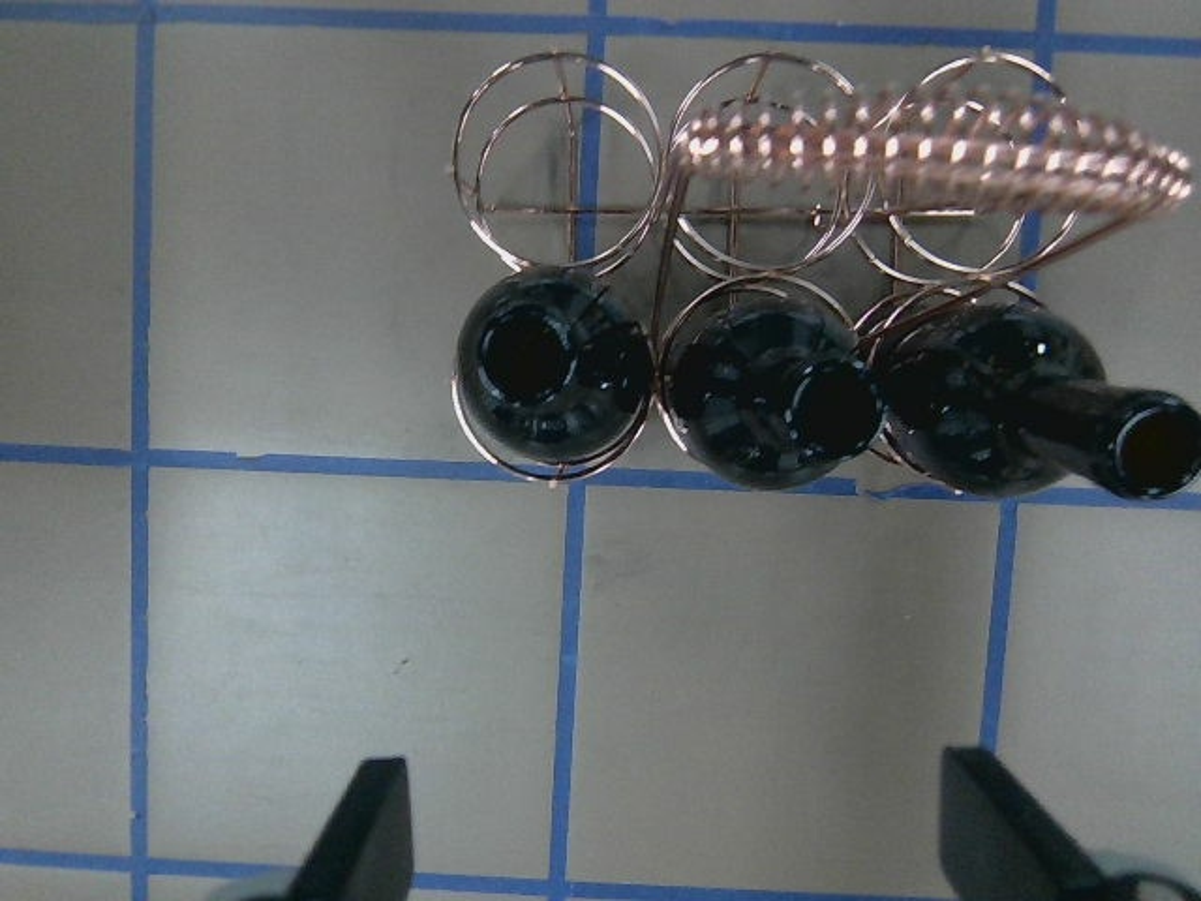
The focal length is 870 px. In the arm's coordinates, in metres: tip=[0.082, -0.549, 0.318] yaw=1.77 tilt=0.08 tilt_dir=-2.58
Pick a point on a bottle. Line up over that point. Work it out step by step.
Bottle: pixel (1003, 404)
Going straight down, the gripper lands at: (645, 544)
Error right in the picture ≈ 0.120 m
Error up in the picture ≈ 0.071 m
Picture right, in the arm's axes = (cos(yaw), sin(yaw)) = (cos(1.77), sin(1.77)) = (-0.198, 0.980)
Picture up, in the arm's axes = (-sin(yaw), cos(yaw)) = (-0.980, -0.198)
Move = error right × picture right + error up × picture up = 0.120 × (-0.198, 0.980) + 0.071 × (-0.980, -0.198) = (-0.093, 0.104) m
Goal = tip + move = (0.082, -0.549) + (-0.093, 0.104) = (-0.011, -0.445) m
Length of the move = √((-0.093)² + 0.104²) = 0.140 m
Lined up before moving (within 0.02 m)? 0.140 ≥ 0.02, so no
